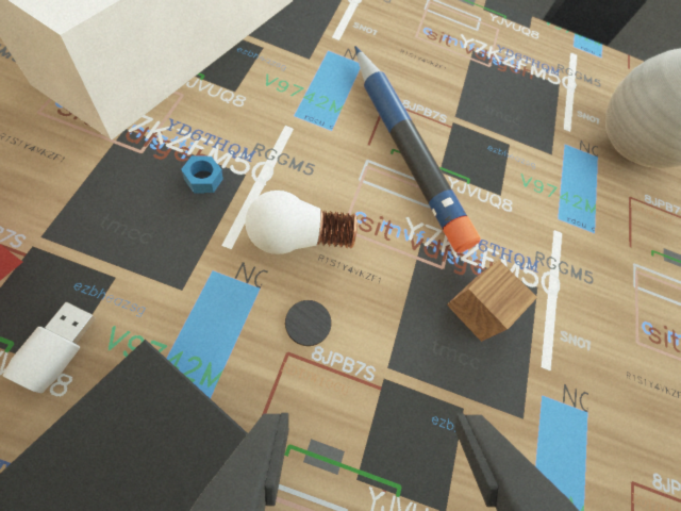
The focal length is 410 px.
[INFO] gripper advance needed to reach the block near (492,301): 63 mm
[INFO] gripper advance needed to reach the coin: 64 mm
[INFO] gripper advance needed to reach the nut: 103 mm
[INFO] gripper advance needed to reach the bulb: 68 mm
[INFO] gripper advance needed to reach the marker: 119 mm
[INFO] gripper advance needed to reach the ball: 132 mm
